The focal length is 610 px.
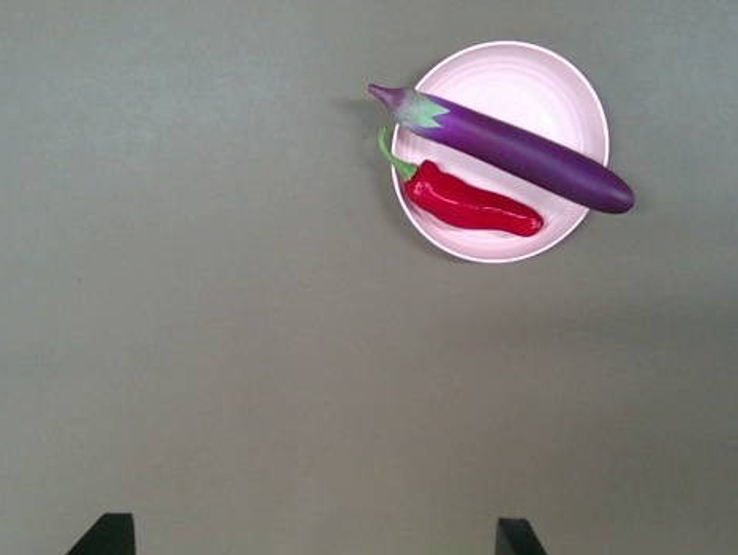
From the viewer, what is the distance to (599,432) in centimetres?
65.4

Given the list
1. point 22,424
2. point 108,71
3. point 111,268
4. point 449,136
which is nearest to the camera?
point 449,136

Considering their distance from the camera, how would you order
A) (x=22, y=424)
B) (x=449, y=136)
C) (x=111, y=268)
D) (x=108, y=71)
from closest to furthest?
(x=449, y=136), (x=108, y=71), (x=111, y=268), (x=22, y=424)

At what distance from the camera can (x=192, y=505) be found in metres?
0.70

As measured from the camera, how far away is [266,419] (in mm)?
669

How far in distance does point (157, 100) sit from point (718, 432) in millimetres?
672

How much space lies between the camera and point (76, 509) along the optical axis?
705 mm

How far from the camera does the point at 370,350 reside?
0.65 meters

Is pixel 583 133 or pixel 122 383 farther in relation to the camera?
pixel 122 383

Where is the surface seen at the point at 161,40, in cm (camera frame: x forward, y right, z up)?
(59.2, -19.7, 22.4)

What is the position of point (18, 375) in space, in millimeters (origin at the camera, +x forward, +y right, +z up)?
(671, -396, -110)

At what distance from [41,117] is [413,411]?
485mm

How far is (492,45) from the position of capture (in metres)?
0.56

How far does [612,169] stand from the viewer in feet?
1.97

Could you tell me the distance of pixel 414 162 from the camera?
1.944ft

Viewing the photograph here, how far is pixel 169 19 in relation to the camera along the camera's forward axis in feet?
1.93

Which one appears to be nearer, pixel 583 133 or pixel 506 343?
pixel 583 133

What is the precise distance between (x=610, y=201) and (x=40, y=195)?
0.56 meters

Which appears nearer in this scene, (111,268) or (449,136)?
(449,136)

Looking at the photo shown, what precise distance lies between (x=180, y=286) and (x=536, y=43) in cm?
42.1

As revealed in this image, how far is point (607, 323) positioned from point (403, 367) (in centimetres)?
21.4

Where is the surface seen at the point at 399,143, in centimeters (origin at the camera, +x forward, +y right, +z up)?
(58.7, 2.8, 12.5)

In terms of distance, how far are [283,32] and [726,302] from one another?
508 millimetres
